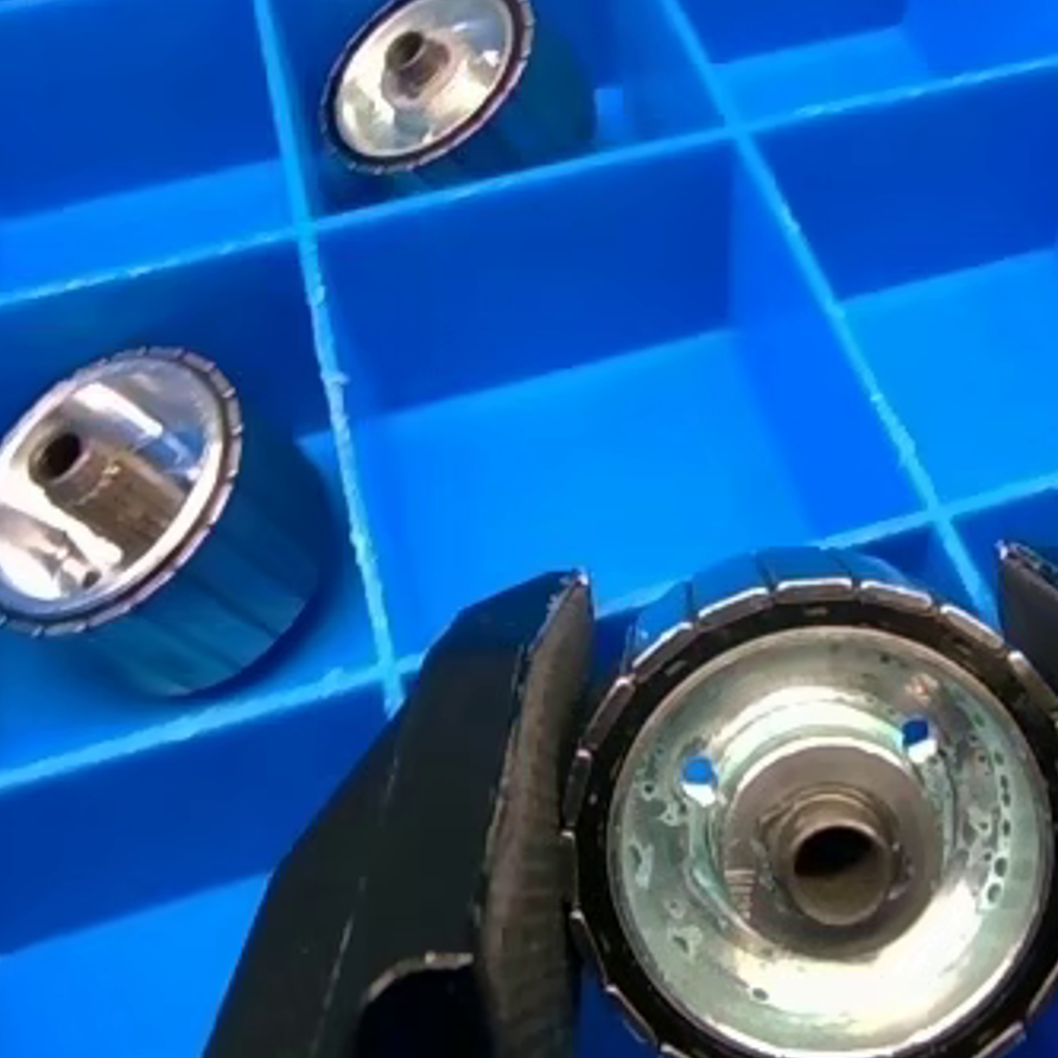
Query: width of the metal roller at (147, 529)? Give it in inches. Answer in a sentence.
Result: I'd say 1.4 inches.
